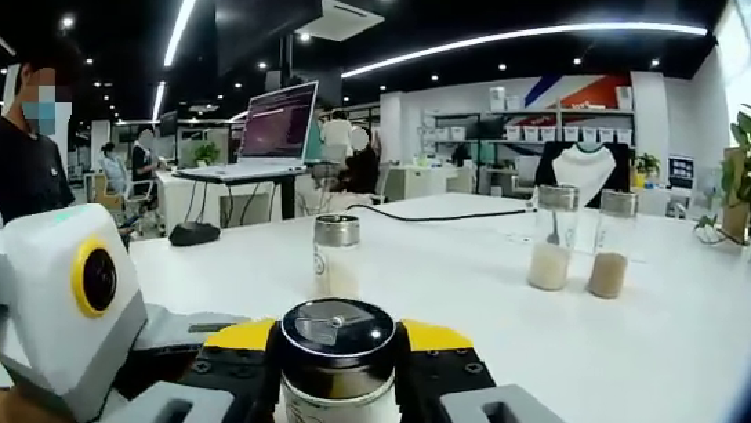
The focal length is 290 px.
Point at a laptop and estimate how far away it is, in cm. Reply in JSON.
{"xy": [275, 132], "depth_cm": 85.8}
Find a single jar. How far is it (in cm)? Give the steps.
Location: (336, 255)
Opposite edges: (314, 256), (356, 256)
Apparent span = 356 - 314 = 42 px
Actual span ~ 4.1 cm
Distance = focal length * actual span / apparent span = 290 * 4.1 / 42 = 28.3 cm
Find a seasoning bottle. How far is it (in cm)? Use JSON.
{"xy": [340, 402], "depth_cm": 8.3}
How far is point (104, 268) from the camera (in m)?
0.078
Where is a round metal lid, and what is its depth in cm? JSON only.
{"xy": [340, 333], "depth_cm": 9.6}
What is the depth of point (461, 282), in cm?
32.6
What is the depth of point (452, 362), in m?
0.070
